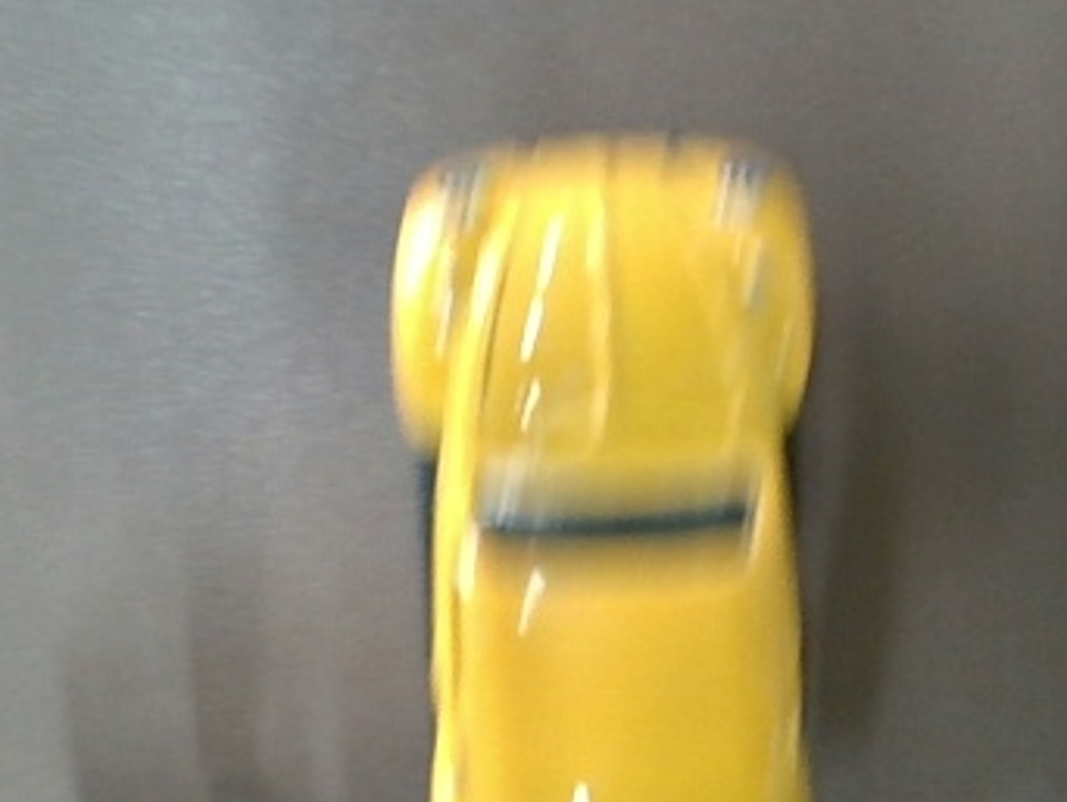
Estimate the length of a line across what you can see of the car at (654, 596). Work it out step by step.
Physical size ≈ 3.8 cm
Edge pixels: (432, 596), (800, 596)
Apparent size = 800 − 432 = 368 px
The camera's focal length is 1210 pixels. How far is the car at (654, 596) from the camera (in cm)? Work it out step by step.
Depth = focal length × physical size / apparent size = 1210 × 3.8 / 368 = 12.5 cm
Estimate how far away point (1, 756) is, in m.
0.15
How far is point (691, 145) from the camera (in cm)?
14.6
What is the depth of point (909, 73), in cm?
14.5
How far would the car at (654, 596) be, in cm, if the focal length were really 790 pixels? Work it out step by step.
Depth = focal length × physical size / apparent size = 790 × 3.8 / 368 = 8.2 cm
